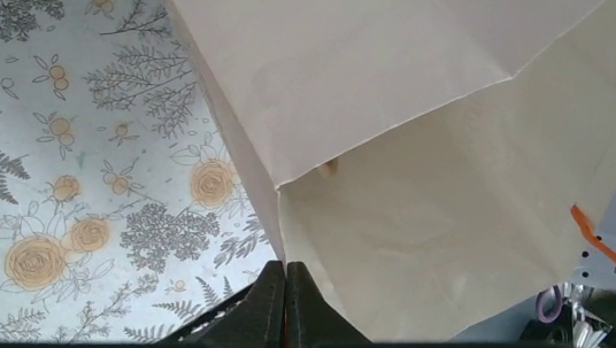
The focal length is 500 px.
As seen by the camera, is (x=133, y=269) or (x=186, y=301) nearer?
(x=133, y=269)

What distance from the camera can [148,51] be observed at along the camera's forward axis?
0.372m

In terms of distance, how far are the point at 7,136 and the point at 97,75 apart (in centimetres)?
7.3

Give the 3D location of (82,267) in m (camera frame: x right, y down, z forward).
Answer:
(-0.171, 0.071, 0.366)

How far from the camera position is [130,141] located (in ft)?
1.227

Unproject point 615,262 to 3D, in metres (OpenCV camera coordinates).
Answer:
(0.273, 0.079, 0.439)

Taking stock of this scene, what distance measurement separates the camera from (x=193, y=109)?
40.1 cm

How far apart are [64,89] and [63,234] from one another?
0.105 m

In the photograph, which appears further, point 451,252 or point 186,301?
point 186,301

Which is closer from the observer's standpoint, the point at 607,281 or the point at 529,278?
the point at 529,278

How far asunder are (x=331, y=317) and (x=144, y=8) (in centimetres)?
33.2

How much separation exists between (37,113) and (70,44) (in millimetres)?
52

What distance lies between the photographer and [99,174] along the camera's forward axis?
14.32 inches

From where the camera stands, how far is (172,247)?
16.11 inches

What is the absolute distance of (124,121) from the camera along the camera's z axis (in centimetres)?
36.9

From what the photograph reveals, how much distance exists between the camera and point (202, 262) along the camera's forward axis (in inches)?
16.89

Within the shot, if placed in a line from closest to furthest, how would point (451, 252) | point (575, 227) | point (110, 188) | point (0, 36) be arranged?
point (575, 227) → point (451, 252) → point (0, 36) → point (110, 188)

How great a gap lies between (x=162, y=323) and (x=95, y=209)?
0.386ft

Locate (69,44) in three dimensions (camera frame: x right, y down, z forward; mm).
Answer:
(-164, -89, 338)

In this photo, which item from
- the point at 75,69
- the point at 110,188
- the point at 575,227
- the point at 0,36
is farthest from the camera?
the point at 110,188

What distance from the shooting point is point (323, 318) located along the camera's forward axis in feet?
0.309

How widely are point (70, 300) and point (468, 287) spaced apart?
28.9 centimetres

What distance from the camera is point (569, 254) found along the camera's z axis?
0.239m
